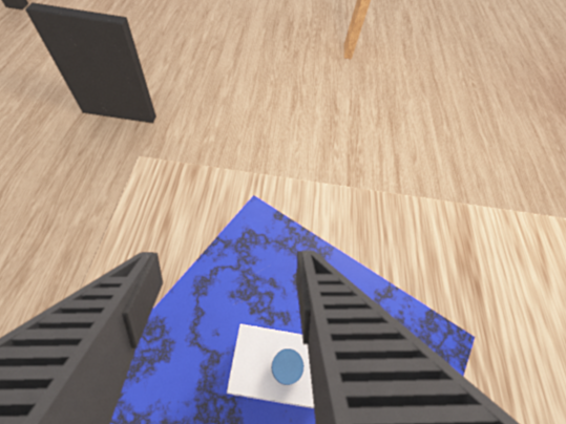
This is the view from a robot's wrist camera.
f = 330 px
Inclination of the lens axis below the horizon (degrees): 60
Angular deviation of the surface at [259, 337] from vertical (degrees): 90
